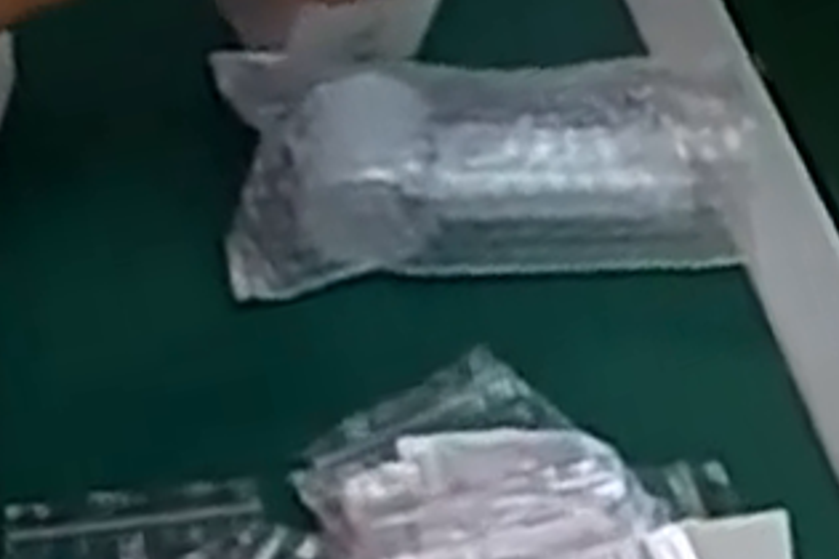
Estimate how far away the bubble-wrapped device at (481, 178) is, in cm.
78.5
